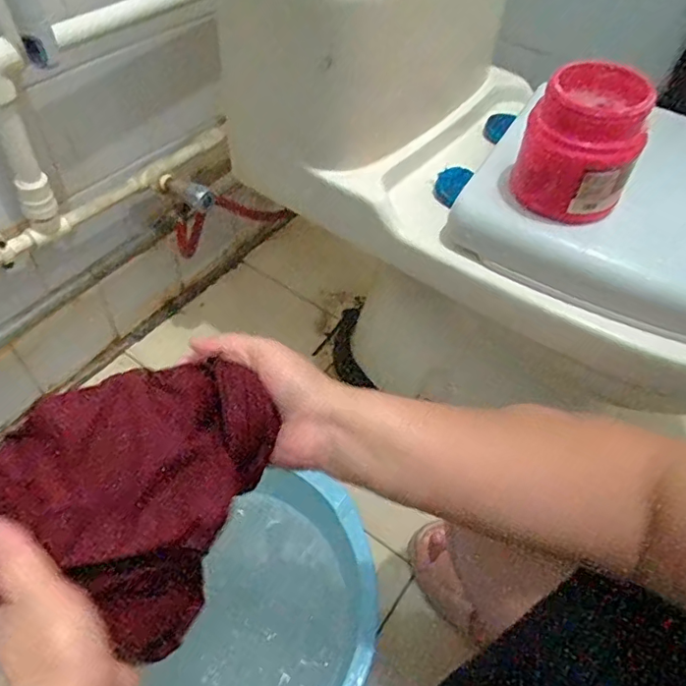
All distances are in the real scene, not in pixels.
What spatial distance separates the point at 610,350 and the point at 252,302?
684 millimetres

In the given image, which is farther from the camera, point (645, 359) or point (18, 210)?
point (18, 210)

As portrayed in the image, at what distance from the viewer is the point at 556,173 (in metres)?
0.467

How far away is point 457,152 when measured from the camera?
2.113 feet

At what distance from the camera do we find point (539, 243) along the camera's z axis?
0.514m

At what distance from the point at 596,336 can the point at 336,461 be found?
30.7 cm

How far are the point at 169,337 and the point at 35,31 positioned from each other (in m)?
0.550

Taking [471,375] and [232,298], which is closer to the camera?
[471,375]

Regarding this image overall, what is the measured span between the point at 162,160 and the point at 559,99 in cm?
54.1

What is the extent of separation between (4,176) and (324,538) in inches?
22.72

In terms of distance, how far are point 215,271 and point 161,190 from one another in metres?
0.279

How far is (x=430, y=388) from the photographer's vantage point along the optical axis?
0.820 m

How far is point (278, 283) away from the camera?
1.037 metres

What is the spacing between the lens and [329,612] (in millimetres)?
633

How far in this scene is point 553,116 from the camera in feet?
1.465

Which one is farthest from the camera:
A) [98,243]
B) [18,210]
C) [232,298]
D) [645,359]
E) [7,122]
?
[232,298]

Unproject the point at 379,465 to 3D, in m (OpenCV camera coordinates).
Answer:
(0.023, 0.076, 0.339)

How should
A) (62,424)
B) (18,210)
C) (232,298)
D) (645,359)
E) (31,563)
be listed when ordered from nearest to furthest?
1. (31,563)
2. (62,424)
3. (645,359)
4. (18,210)
5. (232,298)

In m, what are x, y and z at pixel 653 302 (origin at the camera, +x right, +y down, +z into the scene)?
(0.280, -0.037, 0.496)

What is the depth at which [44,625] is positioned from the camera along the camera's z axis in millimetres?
260

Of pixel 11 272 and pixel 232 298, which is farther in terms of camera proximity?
pixel 232 298

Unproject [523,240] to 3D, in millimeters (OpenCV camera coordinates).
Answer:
(171, -97, 519)

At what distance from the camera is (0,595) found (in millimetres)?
270
